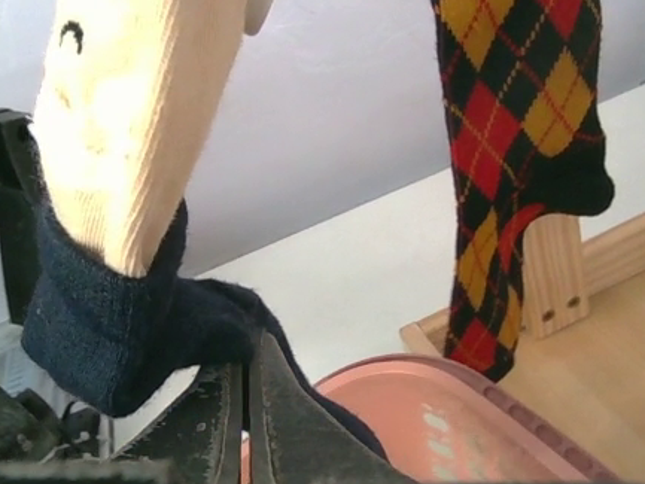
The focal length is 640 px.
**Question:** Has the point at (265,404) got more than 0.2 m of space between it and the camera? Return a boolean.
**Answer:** false

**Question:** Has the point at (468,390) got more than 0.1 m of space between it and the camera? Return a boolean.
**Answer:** true

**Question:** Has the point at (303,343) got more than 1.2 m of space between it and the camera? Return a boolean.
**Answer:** false

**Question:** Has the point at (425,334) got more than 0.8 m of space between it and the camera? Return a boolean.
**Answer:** false

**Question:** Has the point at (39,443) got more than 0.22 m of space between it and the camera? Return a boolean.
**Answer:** true

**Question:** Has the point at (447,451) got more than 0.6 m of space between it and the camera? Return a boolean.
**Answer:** false

